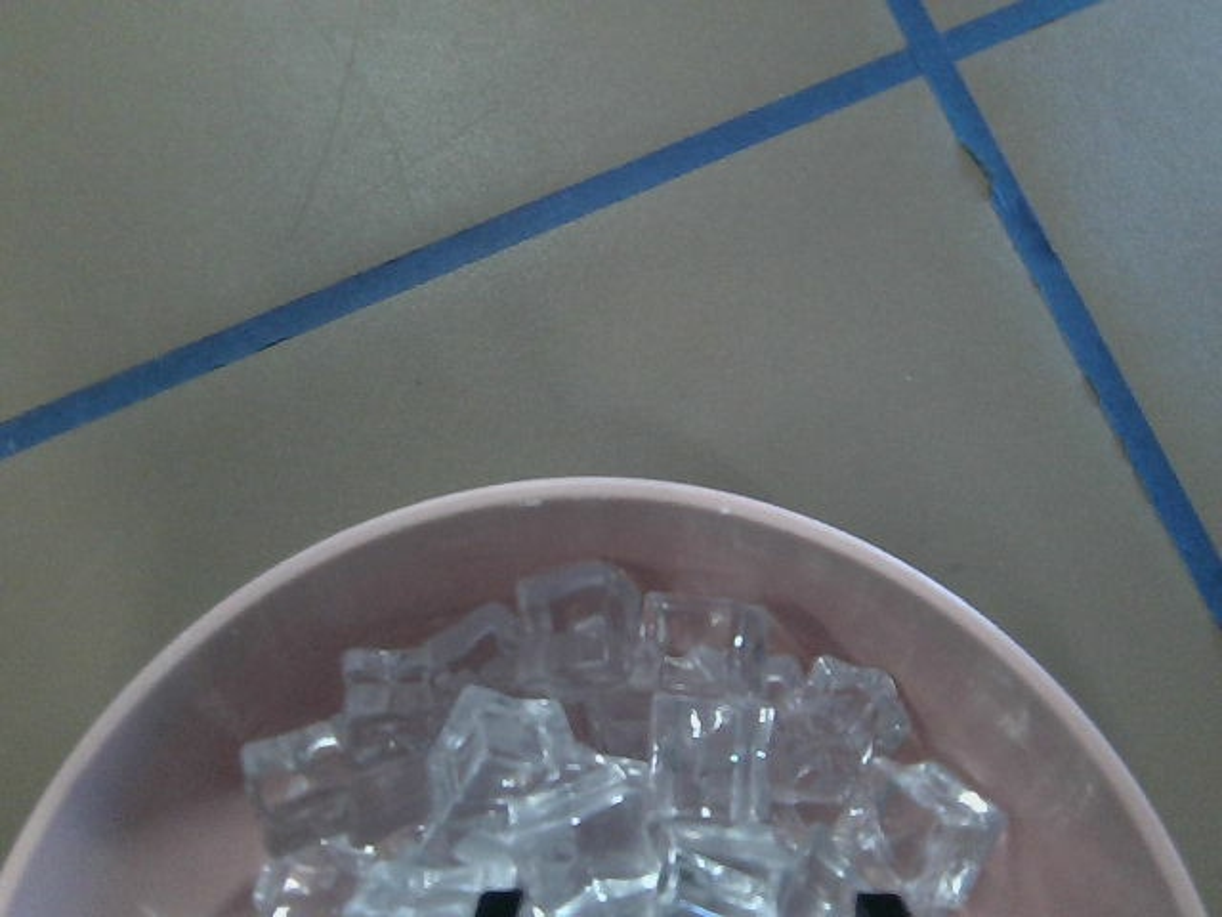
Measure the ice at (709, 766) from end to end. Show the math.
Real size ≈ 2.3 cm
Opposite edges: (707, 817), (713, 699)
Size in pixels = √((713 - 707)² + (817 - 699)²) = 118 px
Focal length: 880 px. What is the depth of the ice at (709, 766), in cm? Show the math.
Distance from the camera = focal length × real size / size in pixels = 880 × 2.3 / 118 = 17.2 cm
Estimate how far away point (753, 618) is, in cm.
18.3
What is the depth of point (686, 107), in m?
0.264
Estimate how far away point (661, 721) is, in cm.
18.1
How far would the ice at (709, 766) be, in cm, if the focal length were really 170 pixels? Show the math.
Distance from the camera = focal length × real size / size in pixels = 170 × 2.3 / 118 = 3.3 cm
